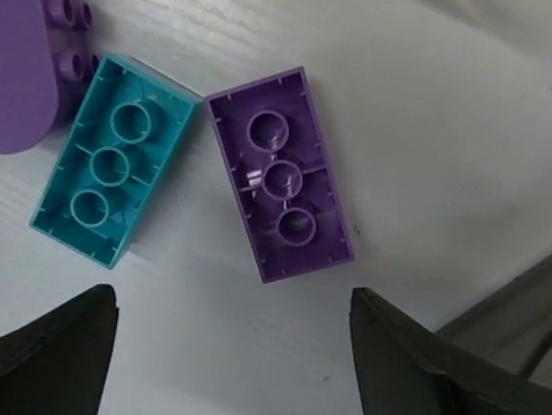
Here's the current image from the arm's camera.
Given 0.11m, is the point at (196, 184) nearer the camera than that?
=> No
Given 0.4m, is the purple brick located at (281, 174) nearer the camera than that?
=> Yes
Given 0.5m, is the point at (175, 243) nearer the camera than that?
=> Yes
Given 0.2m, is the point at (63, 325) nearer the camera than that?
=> Yes
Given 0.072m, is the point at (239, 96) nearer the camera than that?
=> No
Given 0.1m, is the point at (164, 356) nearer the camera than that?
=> No
